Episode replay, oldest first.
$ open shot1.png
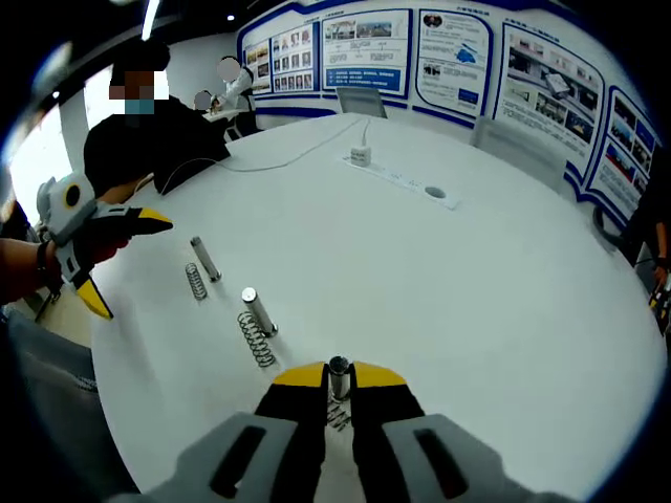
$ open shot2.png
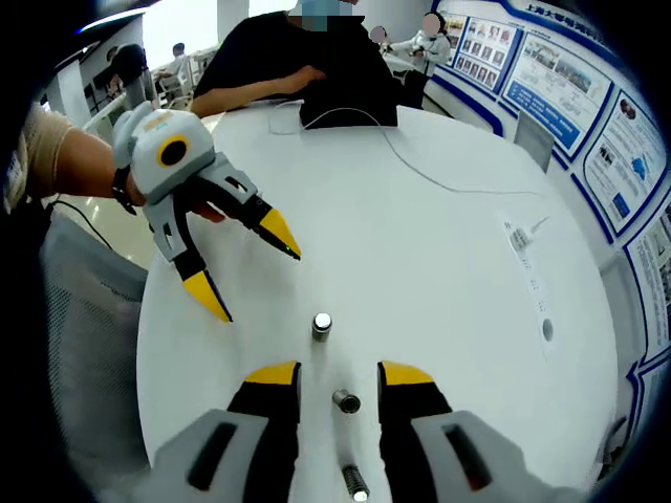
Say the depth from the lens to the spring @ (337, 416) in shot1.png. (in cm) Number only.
13.4
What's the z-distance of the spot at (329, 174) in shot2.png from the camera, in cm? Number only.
33.1
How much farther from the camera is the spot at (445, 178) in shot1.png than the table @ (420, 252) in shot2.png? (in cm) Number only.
14.2
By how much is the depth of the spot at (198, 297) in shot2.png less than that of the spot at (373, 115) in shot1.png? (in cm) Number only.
119.2
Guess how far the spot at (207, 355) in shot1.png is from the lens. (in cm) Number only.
16.2
